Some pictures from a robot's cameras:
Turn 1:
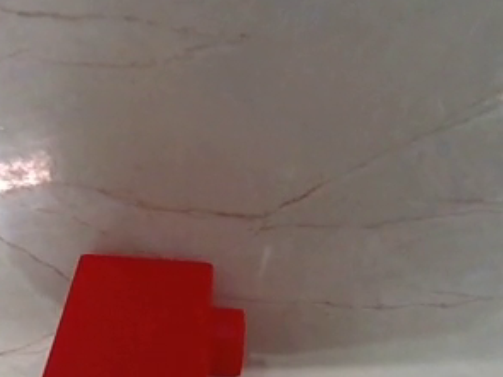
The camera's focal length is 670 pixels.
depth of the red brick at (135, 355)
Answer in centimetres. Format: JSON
{"estimate_cm": 8.0}
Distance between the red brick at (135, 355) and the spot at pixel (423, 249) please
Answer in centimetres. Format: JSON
{"estimate_cm": 4.2}
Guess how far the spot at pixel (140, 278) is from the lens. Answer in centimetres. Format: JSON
{"estimate_cm": 9.2}
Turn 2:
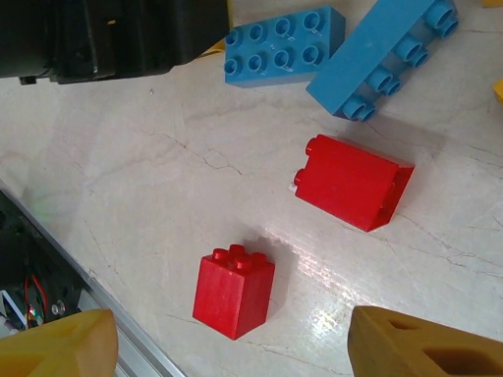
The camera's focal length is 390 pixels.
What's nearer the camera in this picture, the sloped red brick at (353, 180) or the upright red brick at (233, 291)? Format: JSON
{"estimate": "sloped red brick"}
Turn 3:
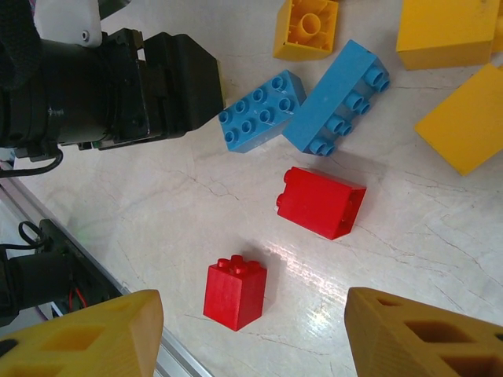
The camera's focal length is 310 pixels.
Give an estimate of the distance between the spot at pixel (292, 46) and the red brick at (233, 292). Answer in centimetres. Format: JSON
{"estimate_cm": 16.6}
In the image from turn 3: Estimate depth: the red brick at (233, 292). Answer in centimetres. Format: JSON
{"estimate_cm": 21.3}
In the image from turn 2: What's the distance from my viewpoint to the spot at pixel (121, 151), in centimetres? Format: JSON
{"estimate_cm": 30.9}
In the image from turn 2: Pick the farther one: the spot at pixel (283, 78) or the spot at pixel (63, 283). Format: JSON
{"estimate": "spot at pixel (63, 283)"}
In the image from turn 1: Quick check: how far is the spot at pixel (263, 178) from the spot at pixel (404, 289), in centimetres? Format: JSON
{"estimate_cm": 2.7}
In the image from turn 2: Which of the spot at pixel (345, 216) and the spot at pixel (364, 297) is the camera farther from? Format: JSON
{"estimate": "spot at pixel (364, 297)"}
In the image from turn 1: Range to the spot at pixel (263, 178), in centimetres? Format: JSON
{"estimate_cm": 9.1}
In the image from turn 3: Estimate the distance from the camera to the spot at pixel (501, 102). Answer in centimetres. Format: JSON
{"estimate_cm": 12.9}
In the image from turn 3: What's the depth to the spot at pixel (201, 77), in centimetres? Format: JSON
{"estimate_cm": 20.5}
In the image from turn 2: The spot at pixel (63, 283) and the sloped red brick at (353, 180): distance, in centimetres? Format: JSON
{"estimate_cm": 29.9}
